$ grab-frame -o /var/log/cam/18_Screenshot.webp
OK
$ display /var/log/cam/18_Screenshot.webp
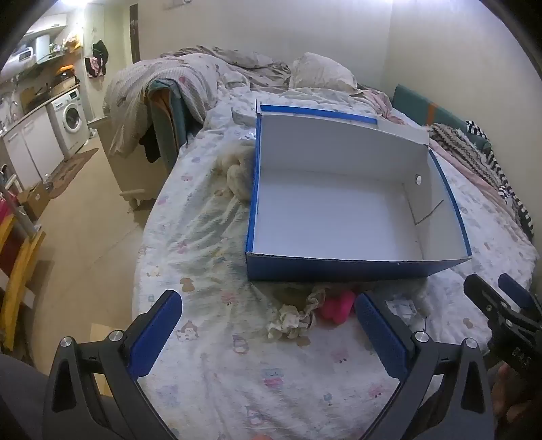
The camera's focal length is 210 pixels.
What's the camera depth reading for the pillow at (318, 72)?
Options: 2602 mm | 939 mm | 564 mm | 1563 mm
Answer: 939 mm
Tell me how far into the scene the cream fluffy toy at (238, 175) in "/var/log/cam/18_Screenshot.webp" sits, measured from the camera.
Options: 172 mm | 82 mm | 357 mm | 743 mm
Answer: 357 mm
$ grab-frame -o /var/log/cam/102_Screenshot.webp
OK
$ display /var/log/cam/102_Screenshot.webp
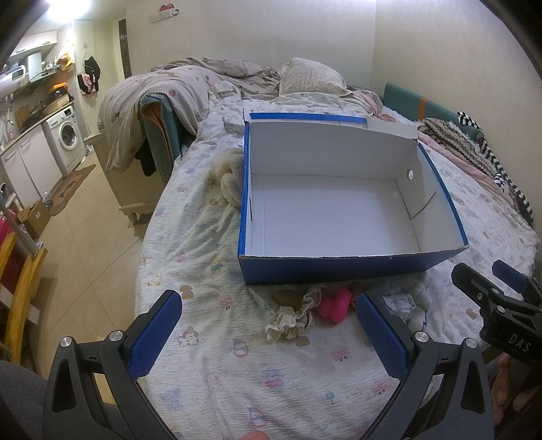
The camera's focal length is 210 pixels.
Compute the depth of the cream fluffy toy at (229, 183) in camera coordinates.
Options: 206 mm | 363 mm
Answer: 363 mm
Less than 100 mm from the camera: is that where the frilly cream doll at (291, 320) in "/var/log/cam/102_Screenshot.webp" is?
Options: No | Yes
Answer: No
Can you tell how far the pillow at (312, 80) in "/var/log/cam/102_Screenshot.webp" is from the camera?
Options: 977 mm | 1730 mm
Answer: 977 mm
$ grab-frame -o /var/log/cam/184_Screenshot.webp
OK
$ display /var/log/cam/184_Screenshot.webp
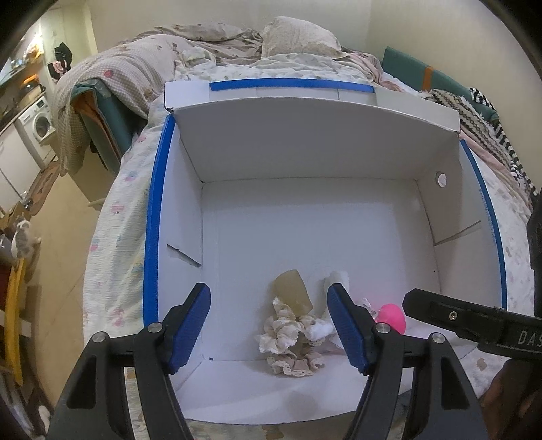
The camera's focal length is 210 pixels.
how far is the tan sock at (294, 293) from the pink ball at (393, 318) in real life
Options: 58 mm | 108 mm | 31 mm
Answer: 108 mm
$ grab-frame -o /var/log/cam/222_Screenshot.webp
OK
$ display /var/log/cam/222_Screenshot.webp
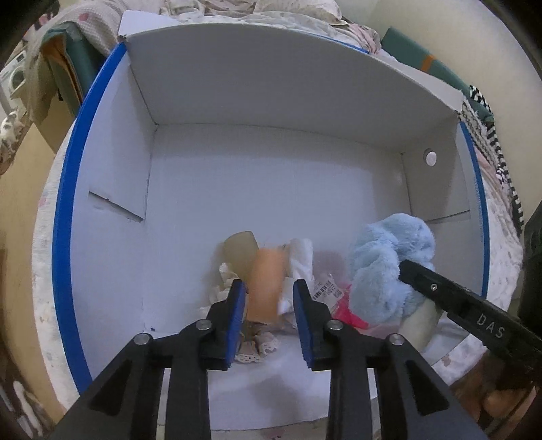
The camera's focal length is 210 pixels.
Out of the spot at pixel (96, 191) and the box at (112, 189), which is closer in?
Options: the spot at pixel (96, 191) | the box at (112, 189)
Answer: the spot at pixel (96, 191)
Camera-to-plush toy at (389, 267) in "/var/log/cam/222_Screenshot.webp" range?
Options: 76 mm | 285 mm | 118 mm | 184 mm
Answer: 118 mm
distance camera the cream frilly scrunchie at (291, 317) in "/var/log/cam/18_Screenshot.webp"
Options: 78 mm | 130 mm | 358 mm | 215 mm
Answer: 215 mm
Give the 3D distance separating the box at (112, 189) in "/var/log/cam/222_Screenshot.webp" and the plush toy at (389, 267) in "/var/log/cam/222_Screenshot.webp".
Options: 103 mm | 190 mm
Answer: 190 mm
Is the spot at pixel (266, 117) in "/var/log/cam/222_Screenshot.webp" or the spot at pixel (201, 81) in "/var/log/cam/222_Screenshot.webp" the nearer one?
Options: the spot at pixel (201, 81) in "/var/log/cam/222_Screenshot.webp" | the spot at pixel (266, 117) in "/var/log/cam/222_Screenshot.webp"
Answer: the spot at pixel (201, 81) in "/var/log/cam/222_Screenshot.webp"
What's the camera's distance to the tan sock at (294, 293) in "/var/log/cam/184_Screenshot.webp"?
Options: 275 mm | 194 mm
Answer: 194 mm
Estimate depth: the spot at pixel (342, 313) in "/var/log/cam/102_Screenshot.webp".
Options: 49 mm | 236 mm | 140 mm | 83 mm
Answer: 236 mm
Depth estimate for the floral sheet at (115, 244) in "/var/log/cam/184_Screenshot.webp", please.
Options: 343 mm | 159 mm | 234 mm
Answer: 234 mm
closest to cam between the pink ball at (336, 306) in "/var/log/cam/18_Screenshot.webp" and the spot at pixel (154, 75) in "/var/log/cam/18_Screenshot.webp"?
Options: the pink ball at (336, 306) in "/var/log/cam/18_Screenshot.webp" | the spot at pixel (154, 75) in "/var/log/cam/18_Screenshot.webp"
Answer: the pink ball at (336, 306) in "/var/log/cam/18_Screenshot.webp"
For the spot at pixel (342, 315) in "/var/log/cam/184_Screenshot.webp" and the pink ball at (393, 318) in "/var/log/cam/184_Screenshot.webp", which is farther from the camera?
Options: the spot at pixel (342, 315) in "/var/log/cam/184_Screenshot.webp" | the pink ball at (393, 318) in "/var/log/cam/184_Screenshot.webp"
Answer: the pink ball at (393, 318) in "/var/log/cam/184_Screenshot.webp"
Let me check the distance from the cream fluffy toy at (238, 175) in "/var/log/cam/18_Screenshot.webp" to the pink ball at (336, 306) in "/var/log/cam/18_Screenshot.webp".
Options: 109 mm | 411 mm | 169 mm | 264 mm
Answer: 264 mm
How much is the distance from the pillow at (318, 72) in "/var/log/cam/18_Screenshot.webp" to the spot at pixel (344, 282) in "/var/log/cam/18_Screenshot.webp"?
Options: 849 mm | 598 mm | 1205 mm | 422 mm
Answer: 1205 mm
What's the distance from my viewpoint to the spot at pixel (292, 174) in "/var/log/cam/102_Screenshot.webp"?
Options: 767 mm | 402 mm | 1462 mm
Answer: 402 mm
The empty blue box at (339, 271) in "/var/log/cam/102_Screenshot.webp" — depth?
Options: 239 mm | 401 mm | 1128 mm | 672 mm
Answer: 239 mm
